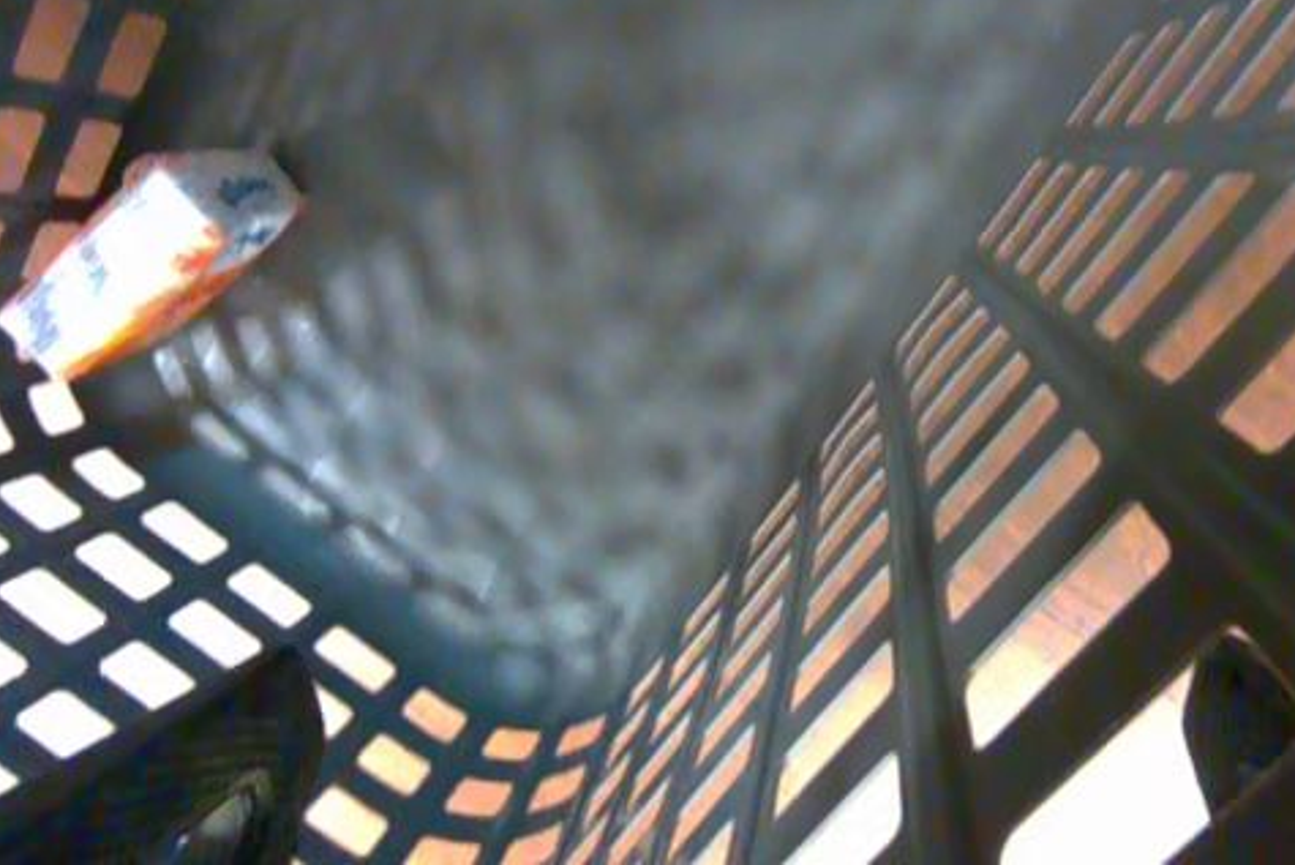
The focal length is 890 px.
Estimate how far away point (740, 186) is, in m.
0.262
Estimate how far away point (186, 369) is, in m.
0.302
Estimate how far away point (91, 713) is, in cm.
22.7
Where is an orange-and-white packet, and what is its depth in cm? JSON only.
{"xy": [145, 263], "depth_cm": 24.6}
